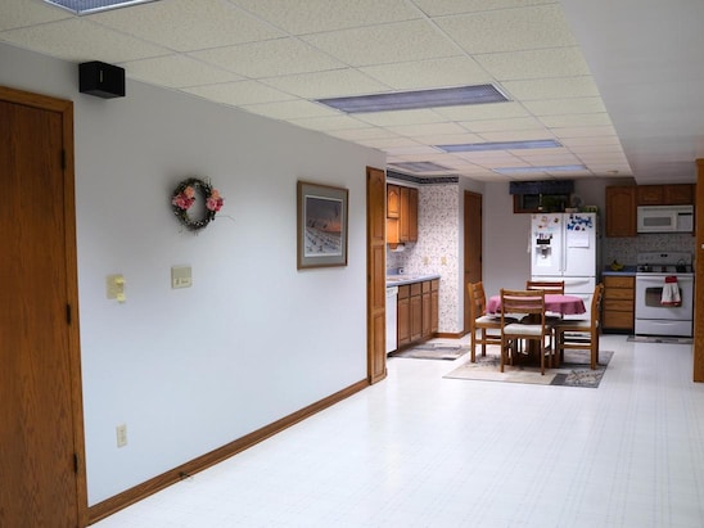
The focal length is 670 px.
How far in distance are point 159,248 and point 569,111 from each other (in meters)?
2.81

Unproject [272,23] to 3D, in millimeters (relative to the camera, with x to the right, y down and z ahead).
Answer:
(-319, -972, 2703)

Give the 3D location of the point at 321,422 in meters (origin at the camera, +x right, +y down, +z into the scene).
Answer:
(-0.23, 1.22, 5.14)

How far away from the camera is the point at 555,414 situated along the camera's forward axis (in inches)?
209

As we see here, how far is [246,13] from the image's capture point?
2.58 meters

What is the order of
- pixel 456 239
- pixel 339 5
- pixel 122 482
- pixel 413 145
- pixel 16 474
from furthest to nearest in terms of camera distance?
1. pixel 456 239
2. pixel 413 145
3. pixel 122 482
4. pixel 16 474
5. pixel 339 5

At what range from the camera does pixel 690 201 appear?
938cm

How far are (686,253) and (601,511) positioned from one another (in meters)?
7.34

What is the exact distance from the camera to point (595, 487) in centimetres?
377

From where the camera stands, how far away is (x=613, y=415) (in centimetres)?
525

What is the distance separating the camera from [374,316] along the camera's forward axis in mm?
6432

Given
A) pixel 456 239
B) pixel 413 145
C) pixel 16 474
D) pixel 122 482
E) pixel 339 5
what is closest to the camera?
pixel 339 5

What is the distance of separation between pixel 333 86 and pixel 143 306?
1617 millimetres

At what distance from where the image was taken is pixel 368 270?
628 centimetres

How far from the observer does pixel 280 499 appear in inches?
144

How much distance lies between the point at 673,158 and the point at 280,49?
4766 mm

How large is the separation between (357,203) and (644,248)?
5831 mm

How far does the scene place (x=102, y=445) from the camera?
3415 millimetres

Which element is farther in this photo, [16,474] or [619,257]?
[619,257]

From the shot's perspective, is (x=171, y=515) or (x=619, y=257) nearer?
(x=171, y=515)

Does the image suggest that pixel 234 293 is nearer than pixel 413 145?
Yes

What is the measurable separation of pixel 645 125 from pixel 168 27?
333cm

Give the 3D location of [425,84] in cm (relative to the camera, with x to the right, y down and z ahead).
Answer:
(41, -101, 374)
